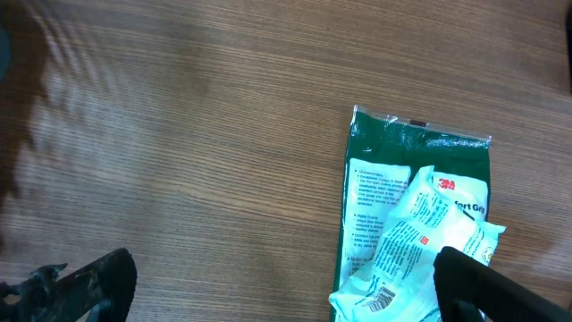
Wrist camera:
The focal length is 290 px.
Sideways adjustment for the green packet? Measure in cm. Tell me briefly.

Just about 9.4 centimeters right.

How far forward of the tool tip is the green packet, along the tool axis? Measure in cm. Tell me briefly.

16.0 centimeters ahead.

